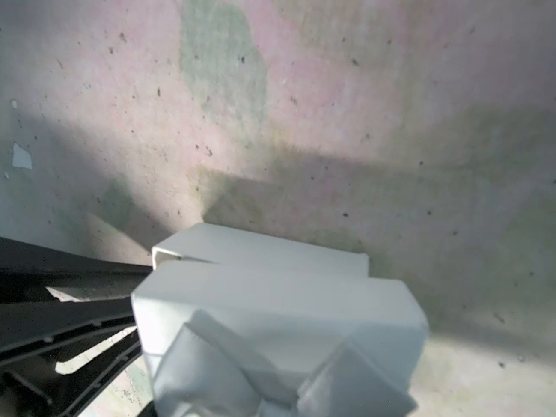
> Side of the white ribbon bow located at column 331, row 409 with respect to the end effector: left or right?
right
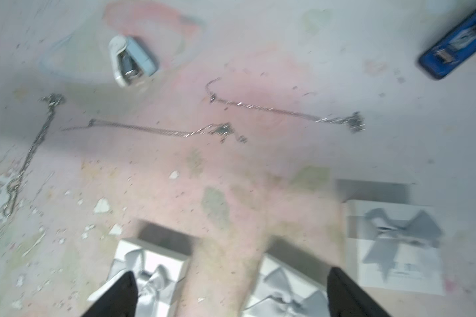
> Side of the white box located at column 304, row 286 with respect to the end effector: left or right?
right
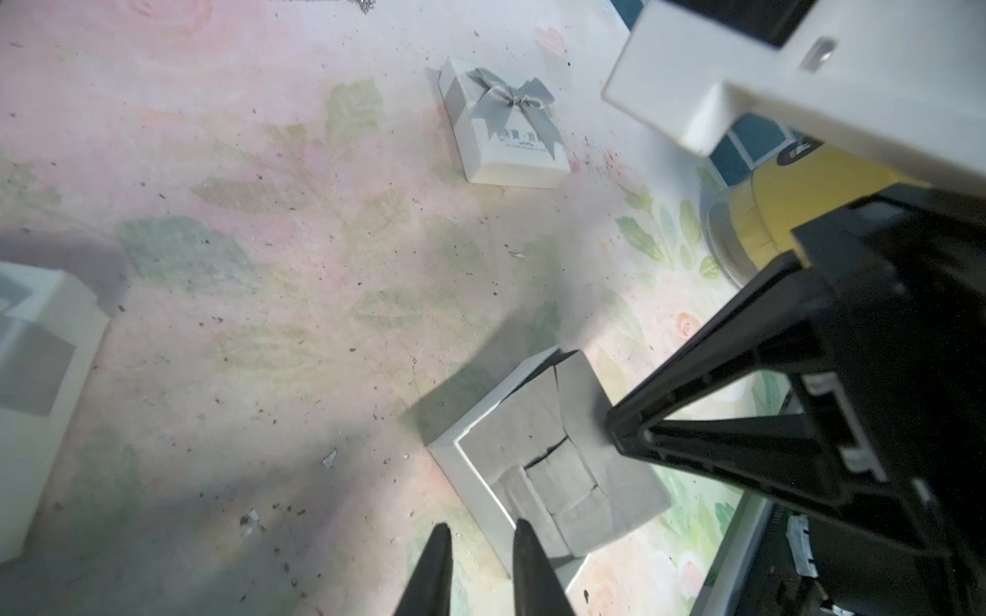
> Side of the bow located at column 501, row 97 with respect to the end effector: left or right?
right
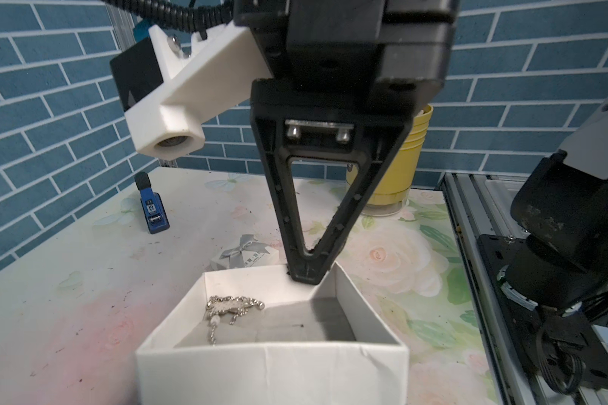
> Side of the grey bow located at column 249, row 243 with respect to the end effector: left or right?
left
